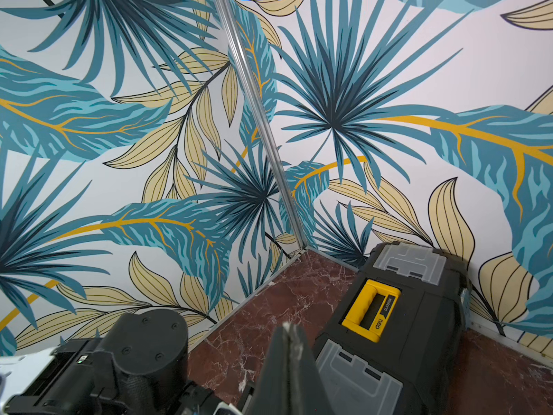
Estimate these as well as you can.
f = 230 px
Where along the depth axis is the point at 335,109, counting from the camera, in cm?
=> 58.5 centimetres
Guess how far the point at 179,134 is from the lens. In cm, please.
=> 69.8 centimetres
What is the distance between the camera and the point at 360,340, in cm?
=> 40.8 centimetres
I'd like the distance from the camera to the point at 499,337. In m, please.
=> 0.500 metres
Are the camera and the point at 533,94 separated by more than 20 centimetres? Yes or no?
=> Yes
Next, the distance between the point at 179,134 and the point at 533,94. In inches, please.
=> 29.8 inches
